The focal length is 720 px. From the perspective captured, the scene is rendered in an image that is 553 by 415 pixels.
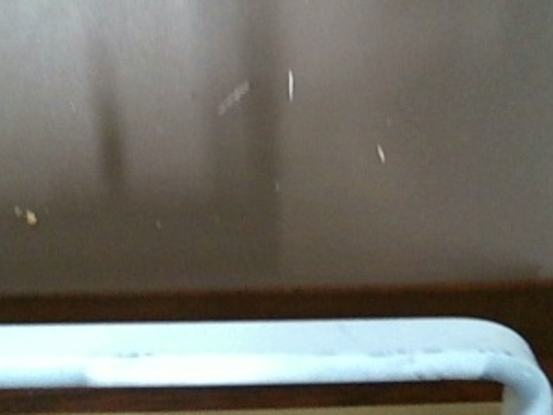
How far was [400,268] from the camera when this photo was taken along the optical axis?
0.316m

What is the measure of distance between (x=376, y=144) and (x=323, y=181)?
0.027 metres

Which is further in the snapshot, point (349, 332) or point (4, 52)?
point (4, 52)

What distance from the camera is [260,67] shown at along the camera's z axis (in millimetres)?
278

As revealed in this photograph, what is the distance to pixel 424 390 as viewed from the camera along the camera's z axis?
0.205 meters

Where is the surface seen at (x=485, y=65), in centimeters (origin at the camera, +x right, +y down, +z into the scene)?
(8.3, -5.6, 27.8)

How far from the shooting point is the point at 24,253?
312 mm

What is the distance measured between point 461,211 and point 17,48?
0.192 metres

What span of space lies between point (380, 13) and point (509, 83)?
6.0 centimetres

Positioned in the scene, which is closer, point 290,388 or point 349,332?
point 349,332

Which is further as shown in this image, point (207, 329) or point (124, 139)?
point (124, 139)

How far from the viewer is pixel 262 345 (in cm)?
15.4

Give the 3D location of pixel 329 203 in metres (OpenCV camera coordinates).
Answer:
(0.022, -0.002, 0.303)

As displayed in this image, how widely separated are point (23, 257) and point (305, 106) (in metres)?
0.139

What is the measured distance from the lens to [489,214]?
30.6 cm

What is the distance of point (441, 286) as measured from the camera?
0.316 meters

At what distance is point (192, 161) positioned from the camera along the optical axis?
0.295 metres

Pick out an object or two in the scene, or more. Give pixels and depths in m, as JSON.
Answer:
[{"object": "handle", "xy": [148, 353], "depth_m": 0.152}]
